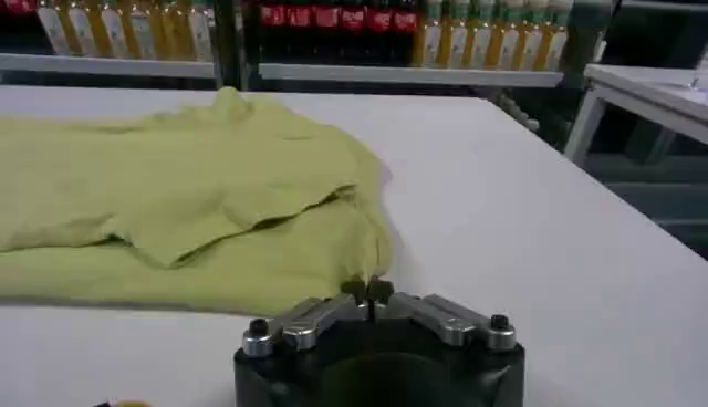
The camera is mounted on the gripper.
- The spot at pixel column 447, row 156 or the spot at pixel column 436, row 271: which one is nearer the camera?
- The spot at pixel column 436, row 271
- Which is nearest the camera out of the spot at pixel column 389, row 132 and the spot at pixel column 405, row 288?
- The spot at pixel column 405, row 288
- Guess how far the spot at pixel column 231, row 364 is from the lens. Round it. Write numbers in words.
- Eighteen centimetres
